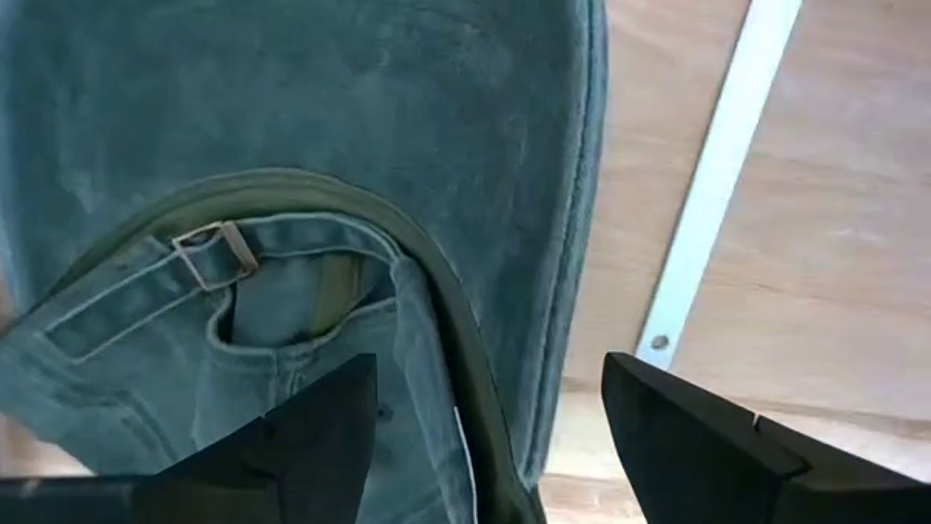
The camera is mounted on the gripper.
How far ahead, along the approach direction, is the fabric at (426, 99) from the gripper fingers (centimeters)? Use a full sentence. Along where the gripper points, the separation between its tips and the fabric at (426, 99) is 6.9cm.
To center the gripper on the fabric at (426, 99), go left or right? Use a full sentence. Measured against the claw, the fabric at (426, 99) lies left.
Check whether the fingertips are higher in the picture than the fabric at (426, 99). No.
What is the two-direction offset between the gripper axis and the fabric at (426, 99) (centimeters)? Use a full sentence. The alignment correction needed for the fabric at (426, 99) in the gripper frame is 1.5cm to the left and 5.6cm up.
